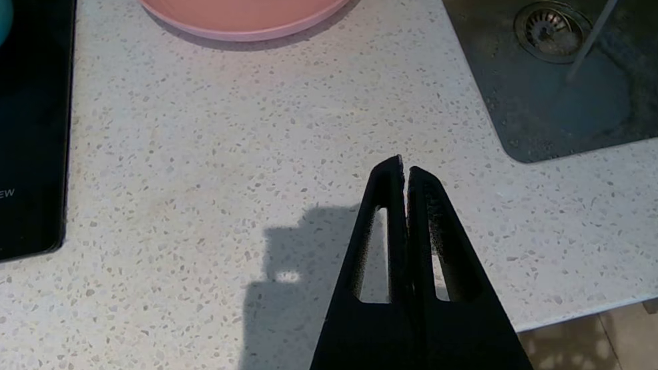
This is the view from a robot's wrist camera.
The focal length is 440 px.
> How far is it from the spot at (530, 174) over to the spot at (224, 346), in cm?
21.8 centimetres
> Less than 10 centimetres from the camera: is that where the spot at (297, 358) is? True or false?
false
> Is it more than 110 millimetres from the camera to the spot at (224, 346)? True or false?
true
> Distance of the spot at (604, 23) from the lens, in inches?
24.7 inches
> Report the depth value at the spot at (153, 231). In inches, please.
10.8 inches
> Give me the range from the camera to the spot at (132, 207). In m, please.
0.281 metres
